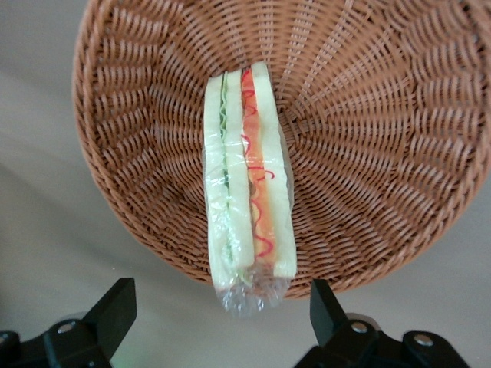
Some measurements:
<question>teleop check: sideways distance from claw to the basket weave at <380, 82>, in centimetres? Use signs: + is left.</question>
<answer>-11.4</answer>
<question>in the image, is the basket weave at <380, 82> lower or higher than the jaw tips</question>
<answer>higher</answer>
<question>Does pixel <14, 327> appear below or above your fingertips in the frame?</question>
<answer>below</answer>
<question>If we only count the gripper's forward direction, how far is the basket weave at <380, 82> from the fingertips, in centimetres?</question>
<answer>8.1</answer>
